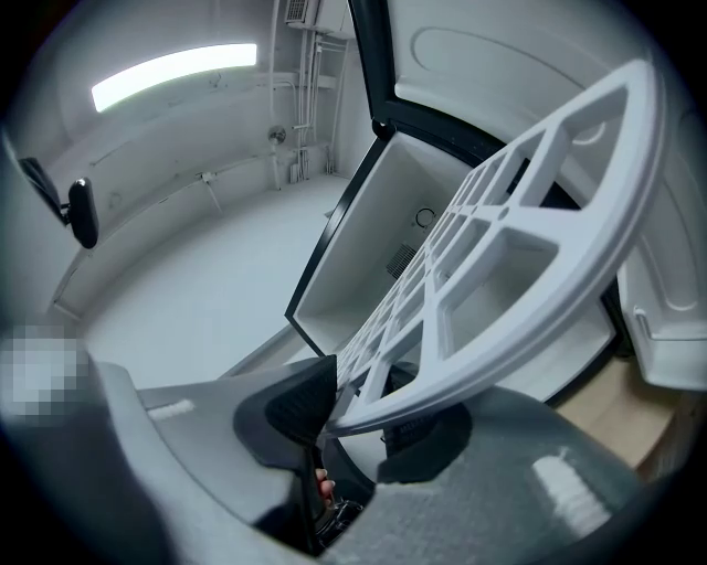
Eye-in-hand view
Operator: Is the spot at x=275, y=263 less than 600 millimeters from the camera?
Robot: no
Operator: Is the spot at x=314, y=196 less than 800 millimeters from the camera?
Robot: no
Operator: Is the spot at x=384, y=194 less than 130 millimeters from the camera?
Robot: no
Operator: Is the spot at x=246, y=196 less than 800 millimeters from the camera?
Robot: no
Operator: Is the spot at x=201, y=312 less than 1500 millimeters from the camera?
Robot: yes
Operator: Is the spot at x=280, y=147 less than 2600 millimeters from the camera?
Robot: yes
